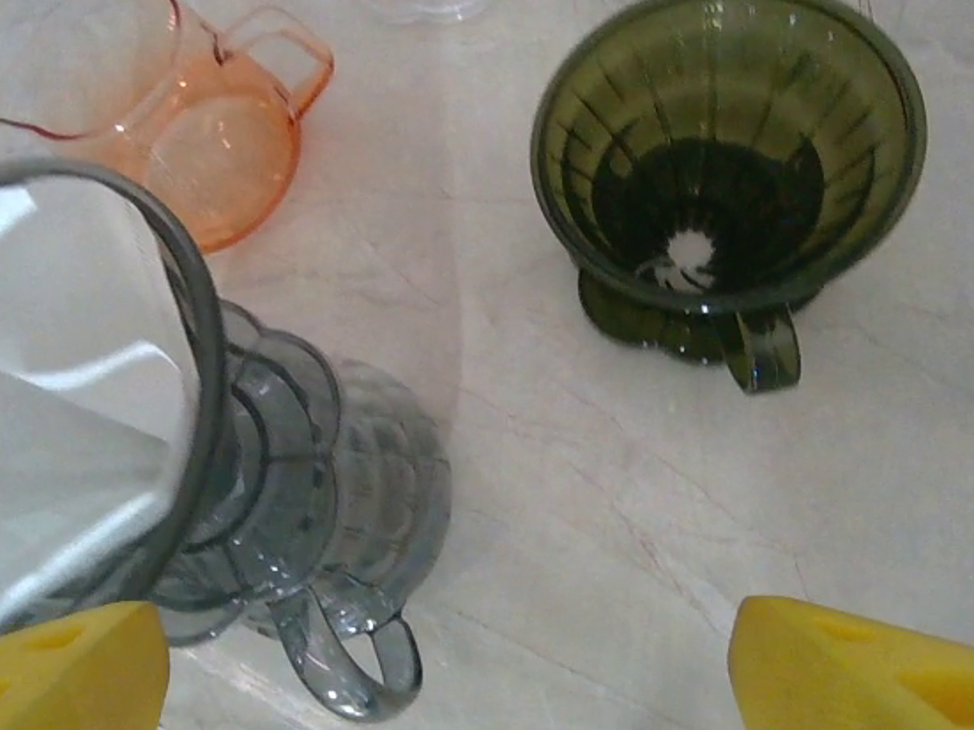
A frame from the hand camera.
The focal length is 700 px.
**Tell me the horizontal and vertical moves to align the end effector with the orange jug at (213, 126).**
left 0.12 metres and up 0.03 metres

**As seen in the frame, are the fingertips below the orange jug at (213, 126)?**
yes

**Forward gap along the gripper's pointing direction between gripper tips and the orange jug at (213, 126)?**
0.30 metres

